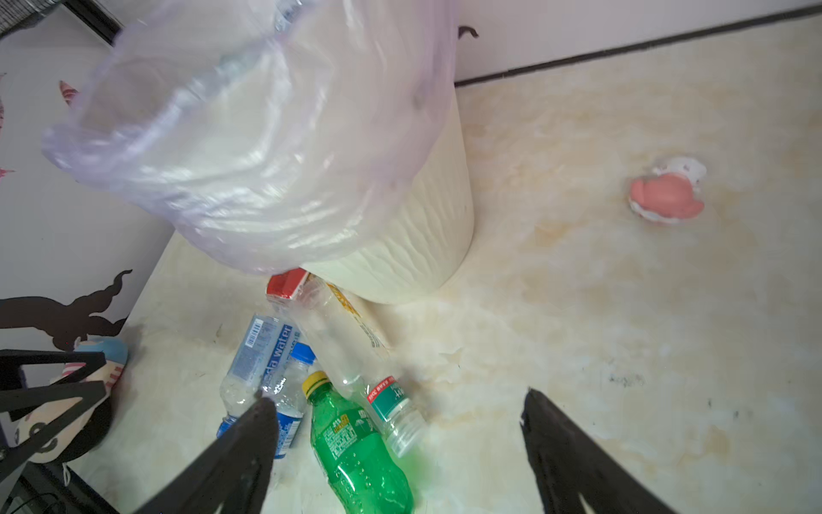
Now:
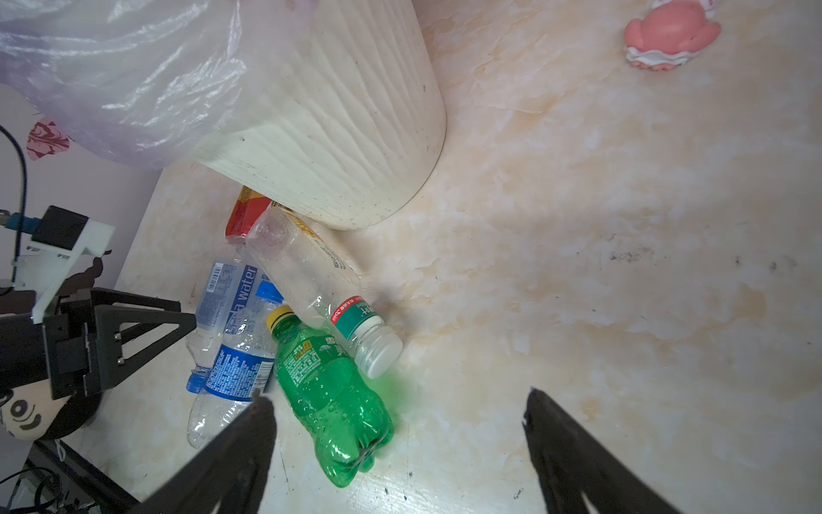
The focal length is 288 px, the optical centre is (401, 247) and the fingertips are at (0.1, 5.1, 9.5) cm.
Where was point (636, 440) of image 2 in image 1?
out of view
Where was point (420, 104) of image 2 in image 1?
[460, 220]
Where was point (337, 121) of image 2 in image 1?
[401, 246]
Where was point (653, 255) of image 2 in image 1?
[644, 384]
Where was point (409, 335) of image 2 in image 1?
[432, 416]
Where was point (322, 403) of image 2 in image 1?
[357, 478]
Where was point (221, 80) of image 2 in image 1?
[337, 239]
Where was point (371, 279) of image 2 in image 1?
[398, 355]
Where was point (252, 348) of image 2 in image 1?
[286, 408]
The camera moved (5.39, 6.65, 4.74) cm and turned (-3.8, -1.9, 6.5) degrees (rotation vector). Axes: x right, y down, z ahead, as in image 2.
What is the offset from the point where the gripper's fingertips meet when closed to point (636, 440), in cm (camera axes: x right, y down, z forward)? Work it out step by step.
Match in image 1: out of view, so can't triangulate
Depth ≈ 18.5 cm
Right of the camera ≈ 15.2 cm
Down from the camera ≈ 11.5 cm
From the fingertips = (right, down, depth) - fingertips = (15.2, 11.5, 18.5) - (0.1, 5.1, 9.5) = (15.1, 6.4, 9.0) cm
Between the fingers? no
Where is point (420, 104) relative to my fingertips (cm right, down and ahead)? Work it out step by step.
Match in image 1: (460, 220)
Lens distortion: small, but non-square pixels can throw off triangulation
Depth ≈ 24.8 cm
Right of the camera ≈ 1.7 cm
Down from the camera ≈ -11.5 cm
From the fingertips = (right, down, depth) - fingertips = (1.7, -11.5, 24.8) - (0.1, 5.1, 9.5) = (1.6, -16.6, 15.3) cm
Between the fingers? no
